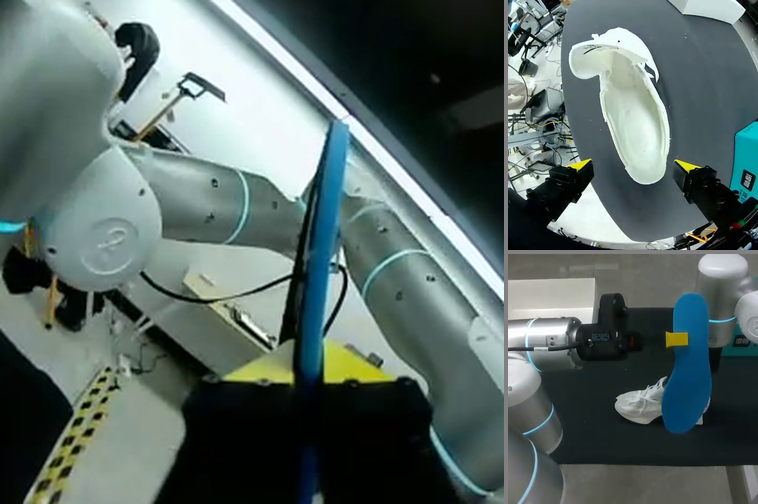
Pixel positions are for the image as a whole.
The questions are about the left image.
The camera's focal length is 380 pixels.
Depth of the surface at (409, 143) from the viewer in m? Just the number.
2.89

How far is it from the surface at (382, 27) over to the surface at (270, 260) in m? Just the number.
2.17

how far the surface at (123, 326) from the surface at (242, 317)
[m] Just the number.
0.98

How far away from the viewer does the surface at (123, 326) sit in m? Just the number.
2.93

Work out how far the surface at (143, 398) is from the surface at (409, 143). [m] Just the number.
2.83

